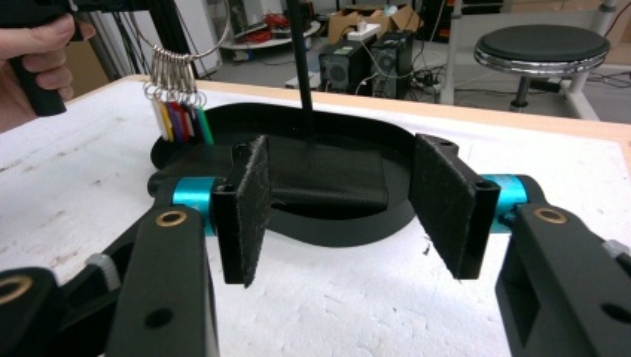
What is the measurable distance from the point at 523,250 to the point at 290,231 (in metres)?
0.198

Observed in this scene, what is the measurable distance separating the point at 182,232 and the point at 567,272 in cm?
7.5

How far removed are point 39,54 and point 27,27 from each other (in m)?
0.025

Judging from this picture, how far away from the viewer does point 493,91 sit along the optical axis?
179.2cm

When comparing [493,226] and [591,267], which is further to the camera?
[493,226]

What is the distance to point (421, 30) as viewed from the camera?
2.439m

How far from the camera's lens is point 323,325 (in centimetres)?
20.1

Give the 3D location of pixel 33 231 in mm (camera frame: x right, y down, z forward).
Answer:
(-271, 50, 309)

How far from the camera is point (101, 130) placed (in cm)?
47.9

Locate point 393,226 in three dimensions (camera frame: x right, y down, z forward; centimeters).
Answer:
(6.0, 3.6, 24.5)

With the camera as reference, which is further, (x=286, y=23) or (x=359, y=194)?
(x=286, y=23)

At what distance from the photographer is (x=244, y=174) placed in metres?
0.090

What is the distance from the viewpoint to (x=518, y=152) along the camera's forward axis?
0.314 metres

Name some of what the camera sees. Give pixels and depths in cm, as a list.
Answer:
- dark flat slab (328,174): 26.5 cm

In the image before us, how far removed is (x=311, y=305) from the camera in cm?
21.3

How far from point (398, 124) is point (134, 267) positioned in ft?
1.214

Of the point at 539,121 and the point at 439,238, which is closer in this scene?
the point at 439,238

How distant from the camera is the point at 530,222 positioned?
69 mm
